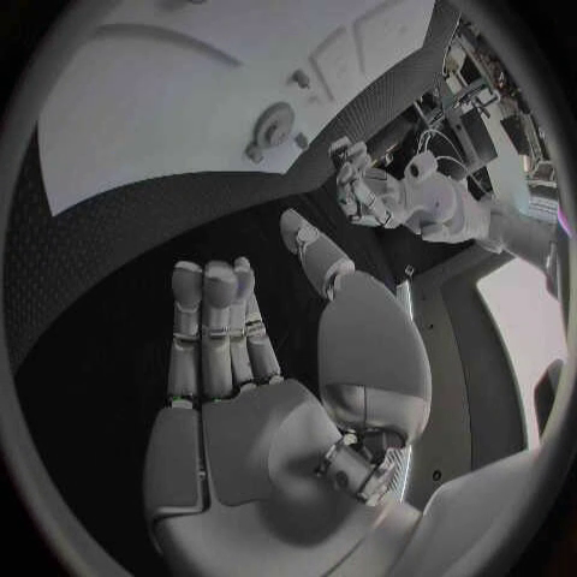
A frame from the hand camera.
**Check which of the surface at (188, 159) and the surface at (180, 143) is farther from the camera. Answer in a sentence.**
The more distant is the surface at (188, 159).

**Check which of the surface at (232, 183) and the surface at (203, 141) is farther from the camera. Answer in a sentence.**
The more distant is the surface at (232, 183).

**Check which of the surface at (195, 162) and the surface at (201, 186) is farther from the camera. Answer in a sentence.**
The more distant is the surface at (201, 186).

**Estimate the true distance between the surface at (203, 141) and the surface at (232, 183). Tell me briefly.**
~4.6 in

